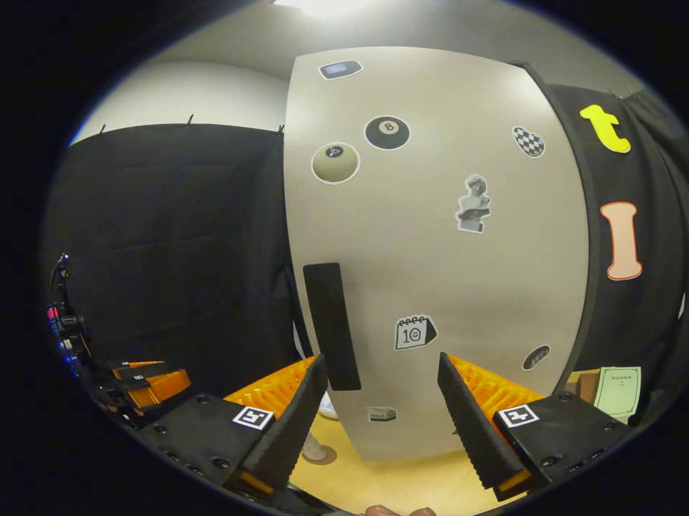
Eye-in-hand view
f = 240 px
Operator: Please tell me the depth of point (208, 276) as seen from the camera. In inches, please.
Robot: 35.6 inches.
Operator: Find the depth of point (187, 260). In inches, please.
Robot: 32.9 inches.
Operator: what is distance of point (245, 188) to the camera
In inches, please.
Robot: 42.1 inches.
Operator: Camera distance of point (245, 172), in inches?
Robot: 42.2 inches.
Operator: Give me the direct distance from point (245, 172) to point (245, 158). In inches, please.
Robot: 3.9 inches.
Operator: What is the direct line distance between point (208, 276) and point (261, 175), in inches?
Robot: 26.2 inches.
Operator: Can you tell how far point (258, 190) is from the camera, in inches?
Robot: 44.4 inches.
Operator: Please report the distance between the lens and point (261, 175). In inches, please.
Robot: 45.2 inches.
